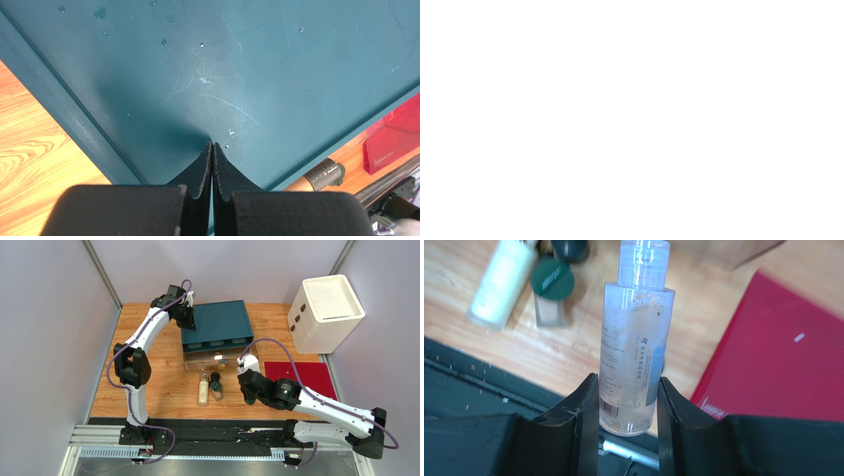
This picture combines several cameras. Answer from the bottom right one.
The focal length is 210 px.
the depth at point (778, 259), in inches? Approx. 12.2 in.
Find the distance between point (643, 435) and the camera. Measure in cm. Approx. 32.4 cm.
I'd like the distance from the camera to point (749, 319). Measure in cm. Approx. 31.6 cm.
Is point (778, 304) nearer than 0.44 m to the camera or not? Yep.
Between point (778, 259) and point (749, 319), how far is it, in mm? Approx. 97 mm.
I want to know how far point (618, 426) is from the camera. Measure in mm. Approx. 129 mm.
